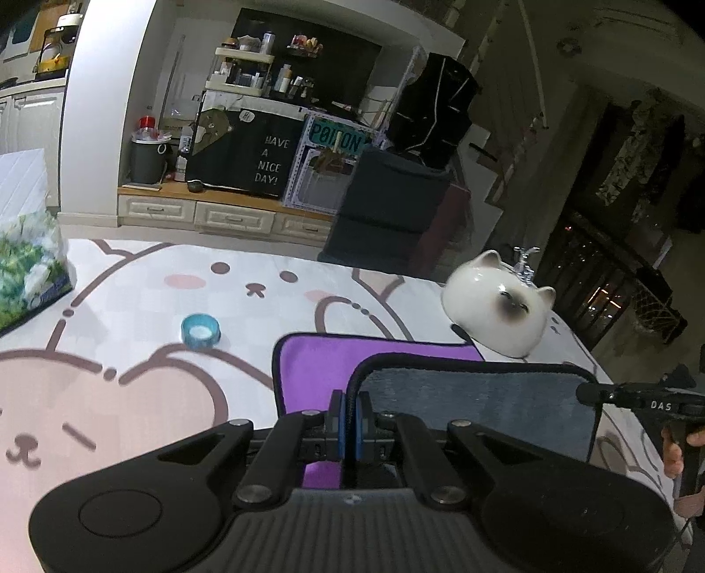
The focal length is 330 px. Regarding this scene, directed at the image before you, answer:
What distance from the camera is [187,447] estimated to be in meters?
0.076

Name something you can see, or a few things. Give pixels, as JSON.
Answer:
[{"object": "towel", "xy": [476, 407]}]

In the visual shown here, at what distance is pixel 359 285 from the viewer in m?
0.464

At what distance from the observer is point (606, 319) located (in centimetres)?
214.9

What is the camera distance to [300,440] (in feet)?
0.289

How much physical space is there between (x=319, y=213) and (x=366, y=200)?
96.7 cm

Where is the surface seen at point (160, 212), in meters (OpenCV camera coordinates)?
(-1.111, -0.638, 1.610)

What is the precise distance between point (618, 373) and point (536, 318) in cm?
226.6

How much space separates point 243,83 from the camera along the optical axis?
138.4cm

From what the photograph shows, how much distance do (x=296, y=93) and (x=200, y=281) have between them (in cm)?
167.1

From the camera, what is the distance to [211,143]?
1542 millimetres

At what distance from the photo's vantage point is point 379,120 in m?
1.666

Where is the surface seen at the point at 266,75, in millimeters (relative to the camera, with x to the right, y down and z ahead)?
(-468, -1363, 1397)

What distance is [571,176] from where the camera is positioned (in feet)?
7.417

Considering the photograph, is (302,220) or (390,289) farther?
(302,220)

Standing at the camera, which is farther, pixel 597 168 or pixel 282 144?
pixel 597 168

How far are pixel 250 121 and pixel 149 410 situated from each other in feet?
5.911
